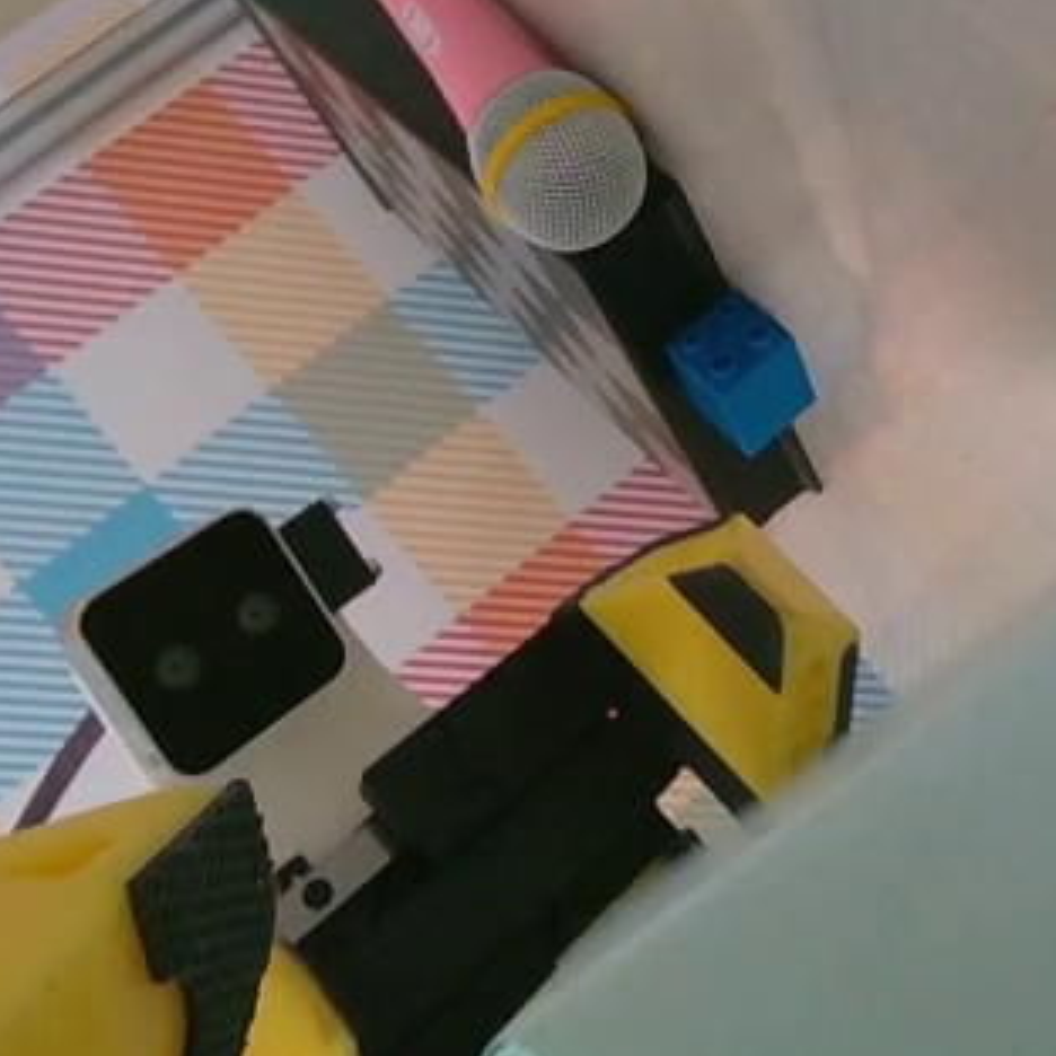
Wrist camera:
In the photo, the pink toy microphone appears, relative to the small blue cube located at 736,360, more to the left.
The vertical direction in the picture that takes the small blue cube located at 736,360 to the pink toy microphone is up.
